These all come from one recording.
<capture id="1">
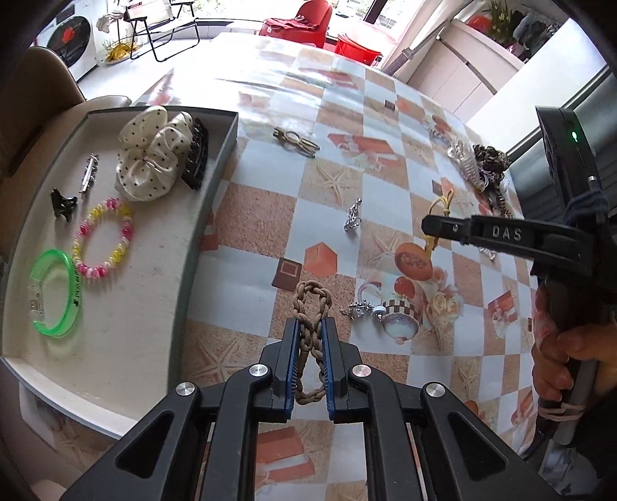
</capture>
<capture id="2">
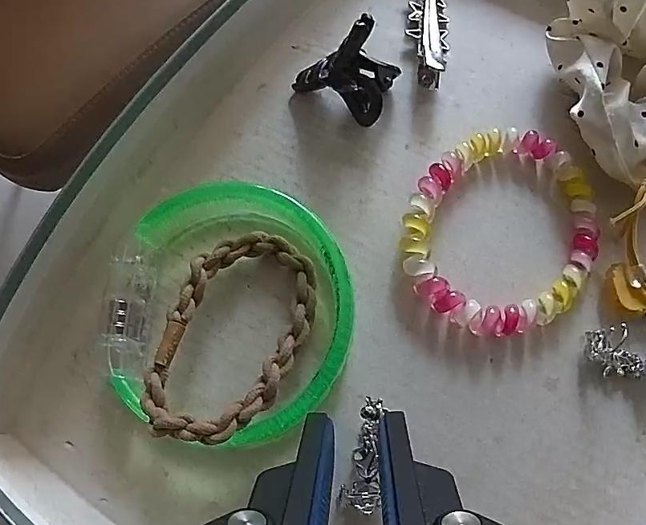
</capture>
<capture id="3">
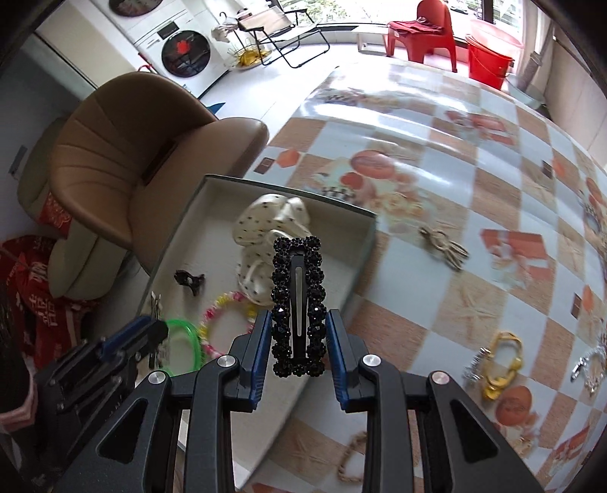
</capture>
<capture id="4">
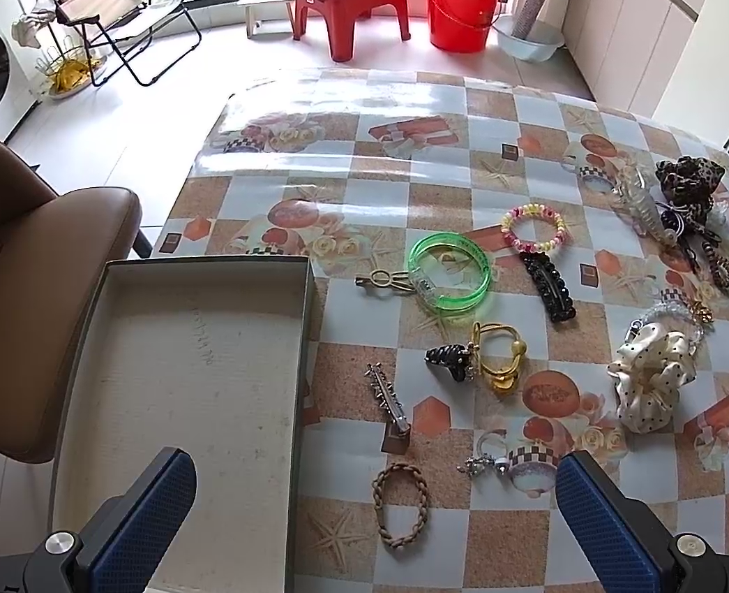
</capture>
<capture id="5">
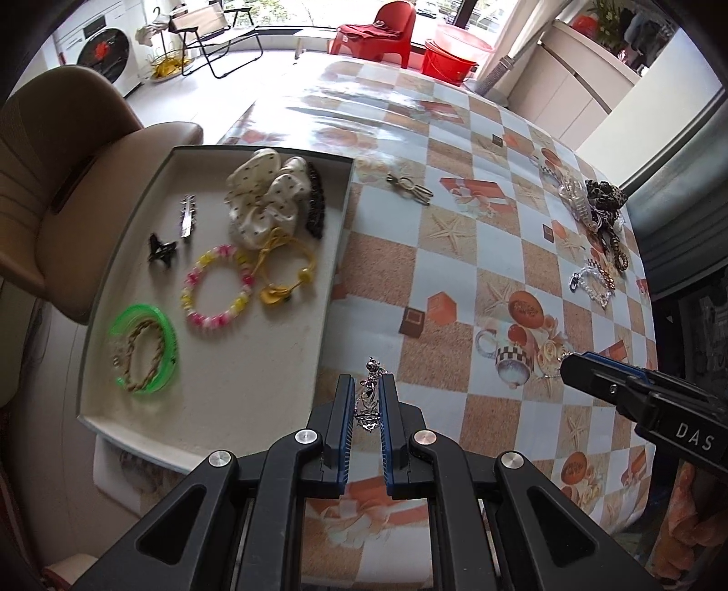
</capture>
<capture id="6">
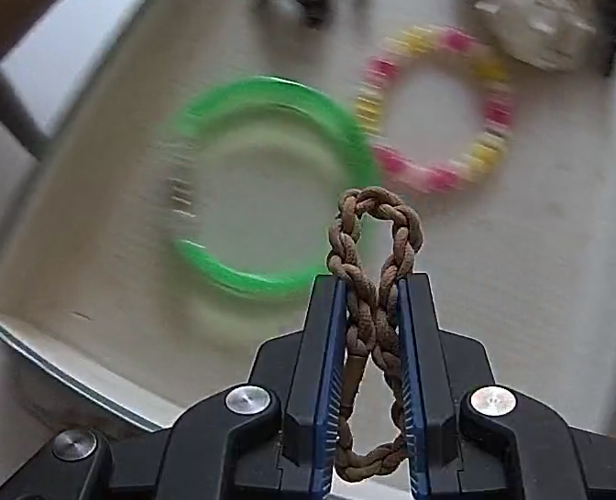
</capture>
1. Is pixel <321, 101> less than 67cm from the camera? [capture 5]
Yes
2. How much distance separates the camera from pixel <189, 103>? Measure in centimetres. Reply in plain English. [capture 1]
Pixel <189, 103> sits about 22.2cm away.
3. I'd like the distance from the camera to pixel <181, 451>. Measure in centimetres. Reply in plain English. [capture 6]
About 7.2cm.
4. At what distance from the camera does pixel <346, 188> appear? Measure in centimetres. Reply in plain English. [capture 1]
Estimated at 23.9cm.
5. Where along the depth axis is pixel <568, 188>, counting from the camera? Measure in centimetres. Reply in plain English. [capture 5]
Close to 33.7cm.
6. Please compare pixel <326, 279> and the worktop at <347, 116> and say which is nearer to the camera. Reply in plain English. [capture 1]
Pixel <326, 279> is closest.
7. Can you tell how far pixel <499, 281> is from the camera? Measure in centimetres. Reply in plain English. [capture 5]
27.2cm.
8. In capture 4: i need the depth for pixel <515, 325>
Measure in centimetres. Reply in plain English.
It's 36.3cm away.
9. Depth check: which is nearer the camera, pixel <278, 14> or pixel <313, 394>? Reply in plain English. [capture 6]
Looks like pixel <313, 394>.
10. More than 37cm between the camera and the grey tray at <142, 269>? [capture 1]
No
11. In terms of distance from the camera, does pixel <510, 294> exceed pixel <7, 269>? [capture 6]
Yes
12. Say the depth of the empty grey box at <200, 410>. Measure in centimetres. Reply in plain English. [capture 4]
About 32.7cm from the camera.
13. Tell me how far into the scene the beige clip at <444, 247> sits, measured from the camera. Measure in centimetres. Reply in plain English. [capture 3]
Around 18.2cm.
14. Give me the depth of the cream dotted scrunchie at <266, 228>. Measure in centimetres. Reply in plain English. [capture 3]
20.2cm.
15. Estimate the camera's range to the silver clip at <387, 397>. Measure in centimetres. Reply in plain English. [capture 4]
Somewhere near 32.7cm.
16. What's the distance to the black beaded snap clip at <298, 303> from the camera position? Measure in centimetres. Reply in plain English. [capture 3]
Close to 11.9cm.
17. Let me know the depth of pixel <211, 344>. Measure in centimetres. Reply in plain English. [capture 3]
Somewhere near 21.9cm.
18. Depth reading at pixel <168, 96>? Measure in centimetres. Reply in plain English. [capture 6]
Its depth is about 20.5cm.
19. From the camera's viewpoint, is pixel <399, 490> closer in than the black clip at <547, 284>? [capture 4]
Yes
